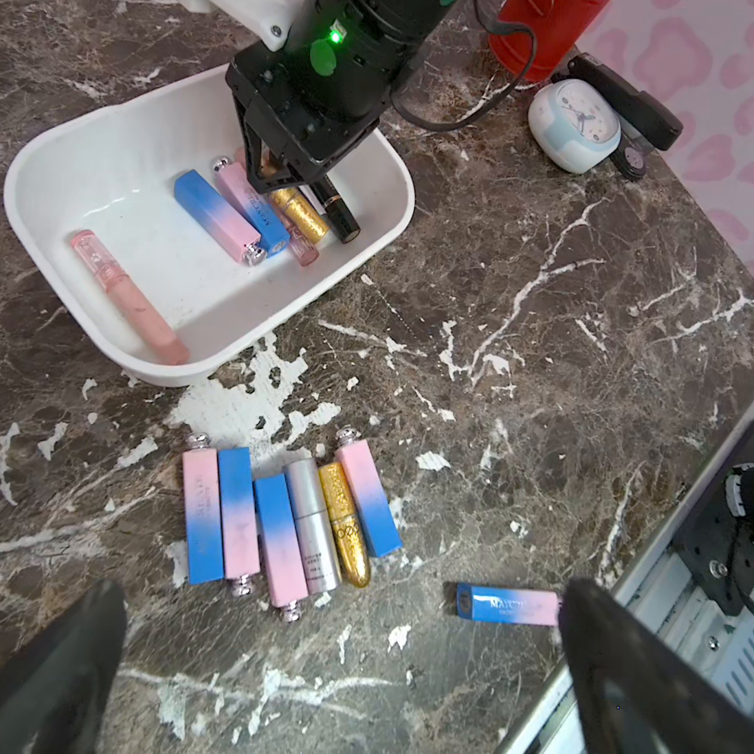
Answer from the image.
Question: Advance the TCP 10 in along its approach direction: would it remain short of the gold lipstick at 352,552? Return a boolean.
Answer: False

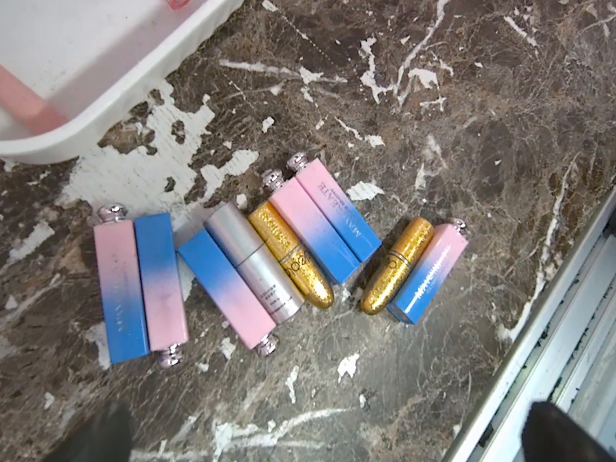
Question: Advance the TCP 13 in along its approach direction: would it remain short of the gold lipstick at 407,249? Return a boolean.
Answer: False

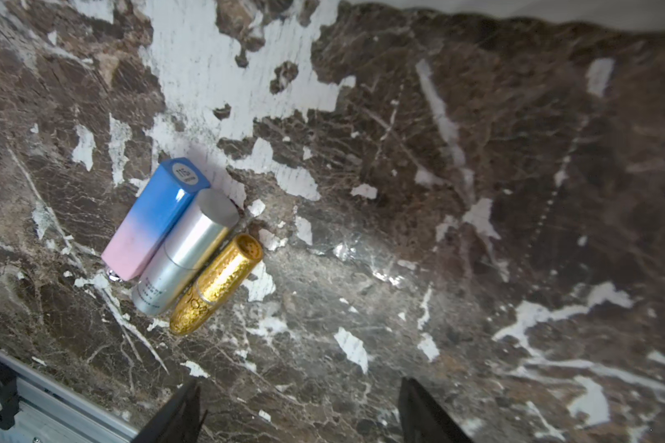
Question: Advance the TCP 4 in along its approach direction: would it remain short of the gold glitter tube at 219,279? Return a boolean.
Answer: False

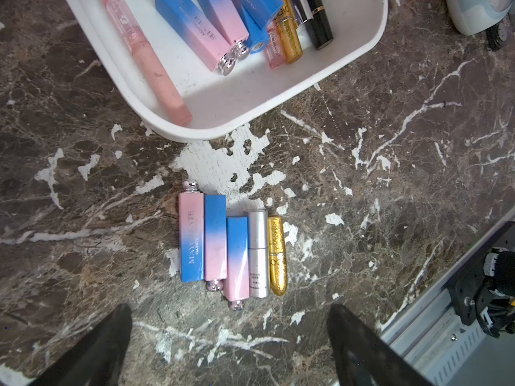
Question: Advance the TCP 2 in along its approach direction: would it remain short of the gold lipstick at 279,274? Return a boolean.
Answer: True

